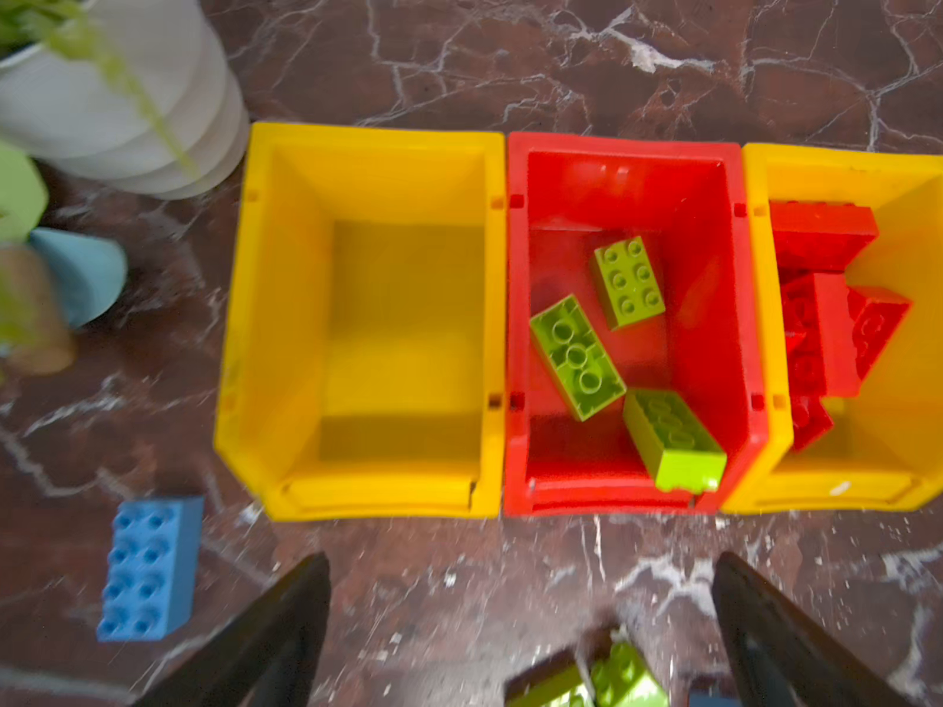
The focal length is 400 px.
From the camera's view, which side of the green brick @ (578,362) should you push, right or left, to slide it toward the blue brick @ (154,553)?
right
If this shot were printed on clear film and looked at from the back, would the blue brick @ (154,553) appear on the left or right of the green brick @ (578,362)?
right
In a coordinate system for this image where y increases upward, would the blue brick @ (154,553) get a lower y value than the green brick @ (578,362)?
yes
